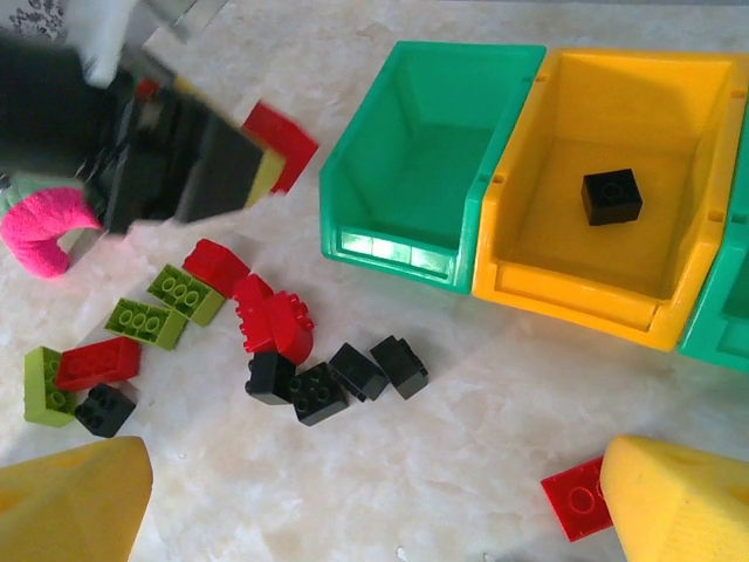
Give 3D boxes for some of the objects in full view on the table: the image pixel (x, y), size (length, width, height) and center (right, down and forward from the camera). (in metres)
- green toy brick: [180, 290]; [0.071, 0.032, 0.023]; [-0.162, 0.014, 0.401] m
- green toy brick: [141, 322]; [0.072, 0.032, 0.023]; [-0.196, 0.038, 0.399] m
- green plastic bin: [403, 186]; [0.177, 0.116, 0.079]; [0.044, -0.085, 0.354] m

